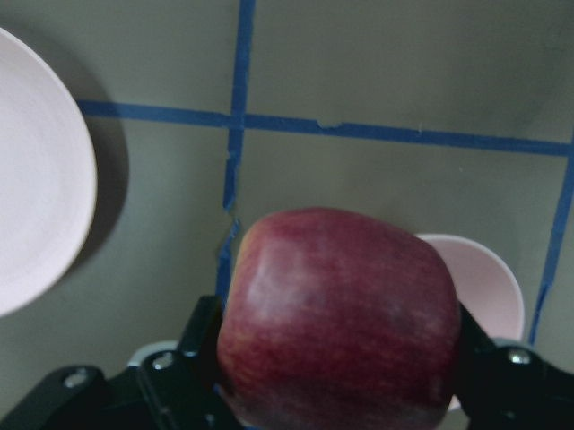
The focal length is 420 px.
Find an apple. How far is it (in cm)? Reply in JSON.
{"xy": [340, 317], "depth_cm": 11.3}
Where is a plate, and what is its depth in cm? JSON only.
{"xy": [35, 233], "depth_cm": 27.9}
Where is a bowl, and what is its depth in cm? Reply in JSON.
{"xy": [488, 283], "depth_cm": 28.2}
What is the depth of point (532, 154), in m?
0.300
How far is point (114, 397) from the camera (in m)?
0.100
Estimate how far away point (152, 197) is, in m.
0.285
